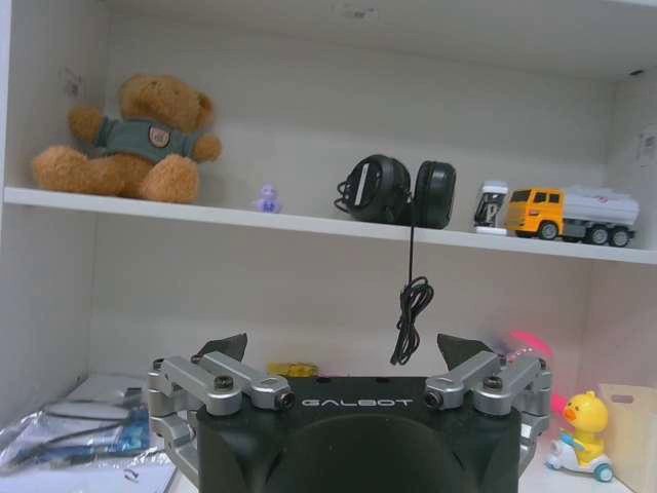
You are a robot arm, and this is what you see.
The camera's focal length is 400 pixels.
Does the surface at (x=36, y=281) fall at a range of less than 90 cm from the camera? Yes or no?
yes
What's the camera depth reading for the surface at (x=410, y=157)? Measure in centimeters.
approx. 76.0 cm
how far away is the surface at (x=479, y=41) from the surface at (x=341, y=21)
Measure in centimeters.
approx. 23.7 cm
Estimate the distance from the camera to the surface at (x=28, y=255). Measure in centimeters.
approx. 53.6 cm
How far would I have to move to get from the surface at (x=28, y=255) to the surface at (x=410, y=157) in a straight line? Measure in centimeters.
approx. 63.2 cm
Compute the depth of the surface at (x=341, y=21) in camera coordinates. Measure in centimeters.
approx. 64.9 cm
